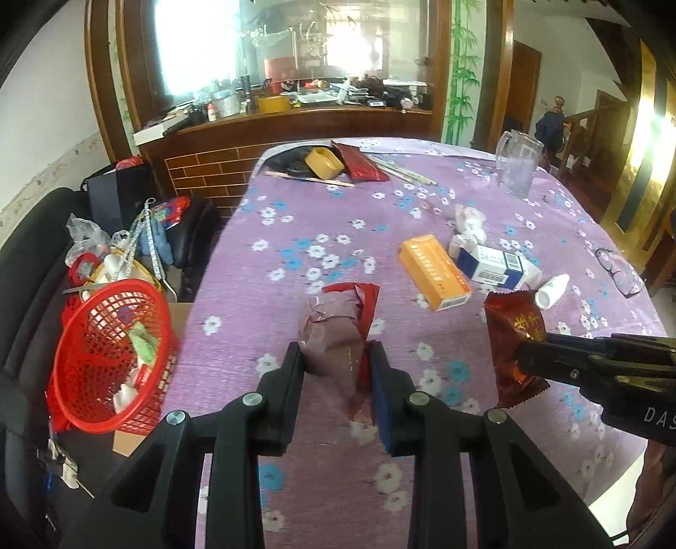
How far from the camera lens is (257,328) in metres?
0.266

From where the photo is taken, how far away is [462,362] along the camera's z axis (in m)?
0.233

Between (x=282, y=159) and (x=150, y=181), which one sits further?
(x=150, y=181)

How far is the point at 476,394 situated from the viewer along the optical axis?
0.209m

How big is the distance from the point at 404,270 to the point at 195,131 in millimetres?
936

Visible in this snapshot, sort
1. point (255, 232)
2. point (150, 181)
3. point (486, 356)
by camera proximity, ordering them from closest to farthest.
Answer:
point (486, 356)
point (255, 232)
point (150, 181)

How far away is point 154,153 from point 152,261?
551mm

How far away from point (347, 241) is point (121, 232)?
3.075ft

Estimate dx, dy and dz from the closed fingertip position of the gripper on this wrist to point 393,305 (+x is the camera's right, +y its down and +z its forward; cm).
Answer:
(6.3, -0.9, 15.4)

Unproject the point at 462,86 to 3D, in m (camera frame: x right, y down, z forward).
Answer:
(0.505, -0.787, 0.731)

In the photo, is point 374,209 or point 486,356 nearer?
point 486,356

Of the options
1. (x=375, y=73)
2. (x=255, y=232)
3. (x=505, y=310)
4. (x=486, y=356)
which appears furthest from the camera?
(x=375, y=73)

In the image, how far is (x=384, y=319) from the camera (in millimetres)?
273

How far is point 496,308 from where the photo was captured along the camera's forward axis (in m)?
0.127

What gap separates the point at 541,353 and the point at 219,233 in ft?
3.790

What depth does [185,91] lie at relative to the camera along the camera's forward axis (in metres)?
0.777

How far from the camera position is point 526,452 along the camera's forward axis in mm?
46

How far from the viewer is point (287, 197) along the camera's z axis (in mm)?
448

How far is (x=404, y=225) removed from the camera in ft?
1.271

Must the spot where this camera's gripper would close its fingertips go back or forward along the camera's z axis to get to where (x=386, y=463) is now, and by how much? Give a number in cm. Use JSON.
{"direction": "forward", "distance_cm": 4.3}

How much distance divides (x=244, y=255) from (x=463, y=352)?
0.297m

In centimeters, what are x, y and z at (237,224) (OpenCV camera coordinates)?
(-16.0, -9.4, 39.0)

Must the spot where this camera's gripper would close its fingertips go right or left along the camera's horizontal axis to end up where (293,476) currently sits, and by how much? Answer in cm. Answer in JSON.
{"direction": "left", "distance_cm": 3.5}

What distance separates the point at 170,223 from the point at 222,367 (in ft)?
2.713

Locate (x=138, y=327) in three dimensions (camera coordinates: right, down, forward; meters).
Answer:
(-0.294, 0.067, 0.299)

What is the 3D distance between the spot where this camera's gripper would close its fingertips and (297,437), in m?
0.119

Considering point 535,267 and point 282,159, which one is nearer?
point 535,267
